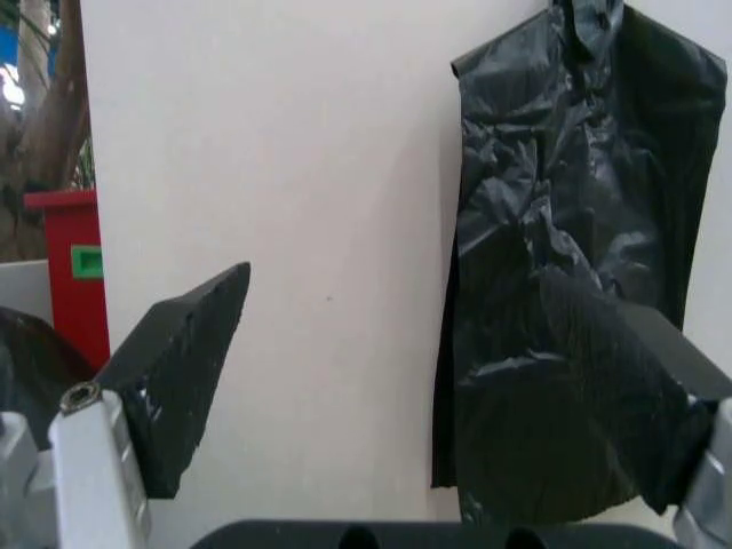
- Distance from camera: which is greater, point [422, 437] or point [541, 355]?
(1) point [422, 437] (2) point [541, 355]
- 1
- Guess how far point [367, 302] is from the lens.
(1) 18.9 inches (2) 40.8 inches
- 1
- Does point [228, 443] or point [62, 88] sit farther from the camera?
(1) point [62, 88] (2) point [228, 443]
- 1
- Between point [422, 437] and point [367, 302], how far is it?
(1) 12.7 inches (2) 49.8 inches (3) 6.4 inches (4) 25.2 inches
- 3
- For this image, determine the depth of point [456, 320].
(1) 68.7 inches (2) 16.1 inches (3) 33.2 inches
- 2
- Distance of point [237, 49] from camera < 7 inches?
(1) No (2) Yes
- 1
